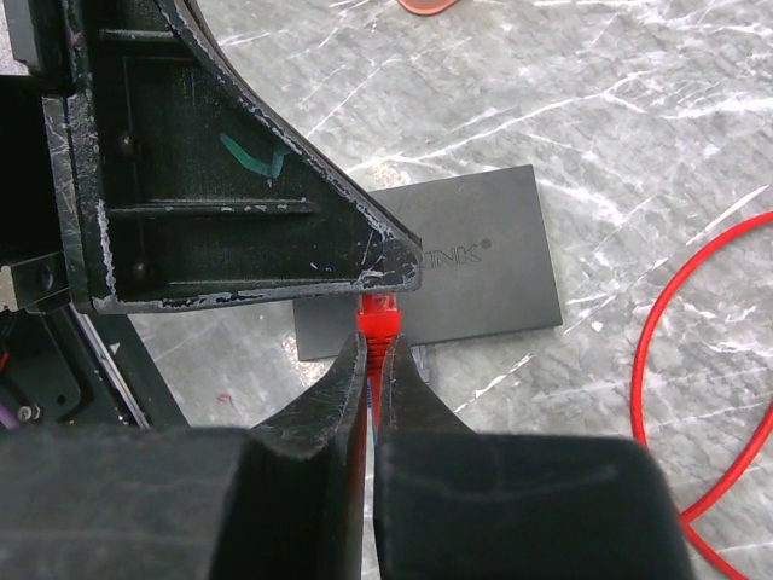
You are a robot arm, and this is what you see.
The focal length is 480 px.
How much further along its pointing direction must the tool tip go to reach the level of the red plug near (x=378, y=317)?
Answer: 5 mm
